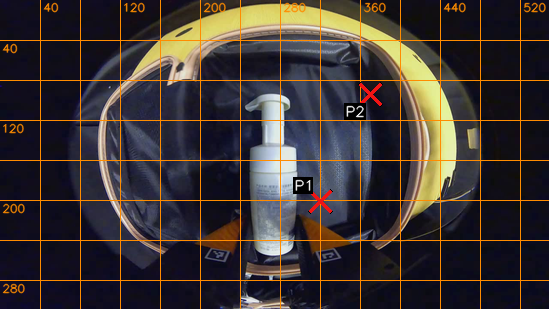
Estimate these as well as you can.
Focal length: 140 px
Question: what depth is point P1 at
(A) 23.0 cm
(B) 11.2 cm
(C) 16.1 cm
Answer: C

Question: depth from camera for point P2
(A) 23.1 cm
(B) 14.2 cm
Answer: B

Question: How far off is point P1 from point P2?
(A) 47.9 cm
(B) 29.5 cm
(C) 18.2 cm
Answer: C

